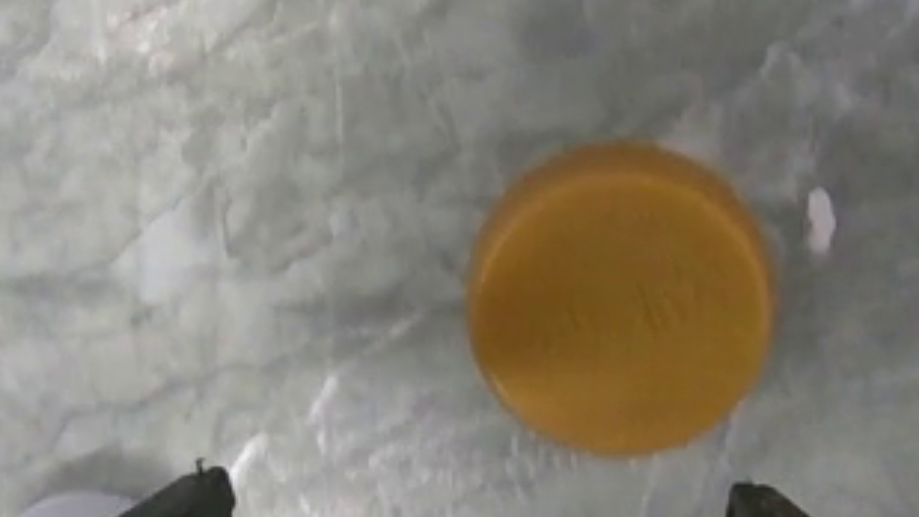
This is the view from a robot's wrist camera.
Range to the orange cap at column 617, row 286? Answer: Roughly 16.1 centimeters.
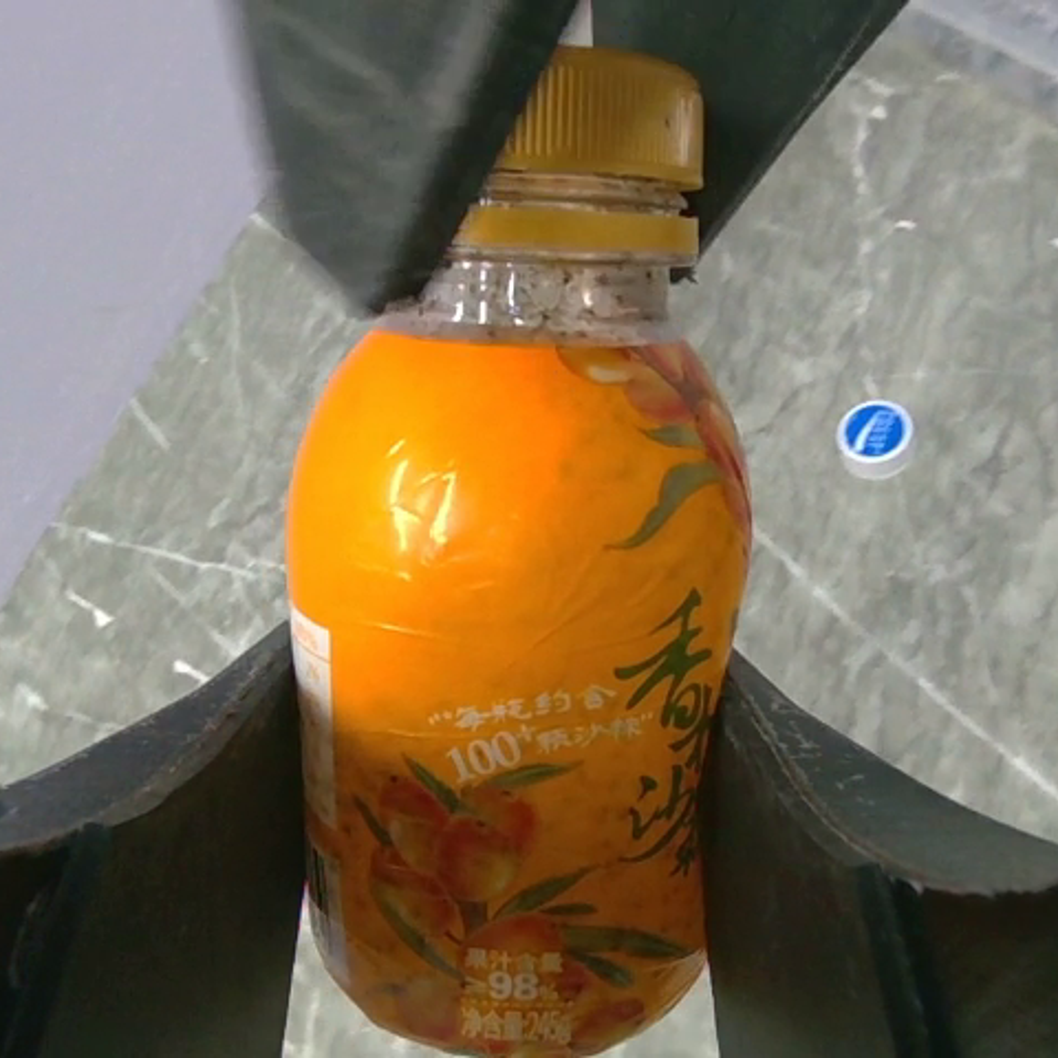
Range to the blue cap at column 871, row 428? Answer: Roughly 39.4 centimeters.
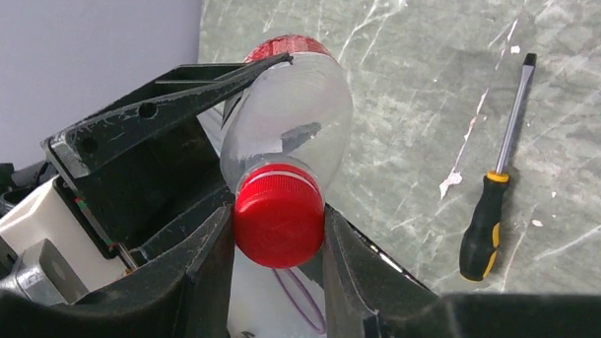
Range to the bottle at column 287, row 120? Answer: Roughly 19.2 centimeters.
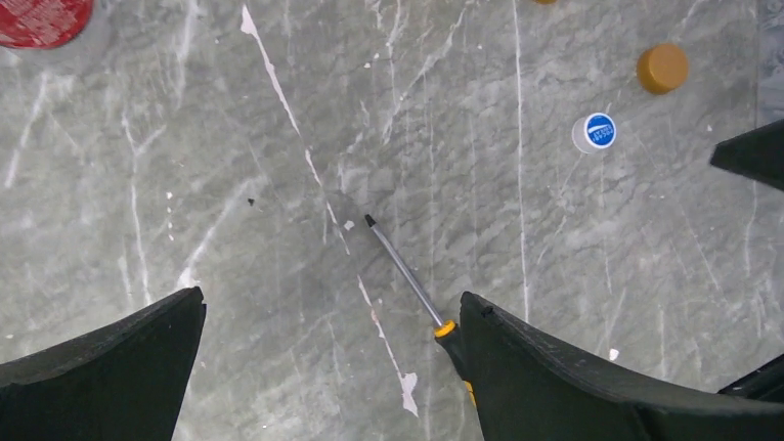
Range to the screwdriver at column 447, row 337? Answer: Roughly 31.9 centimeters.
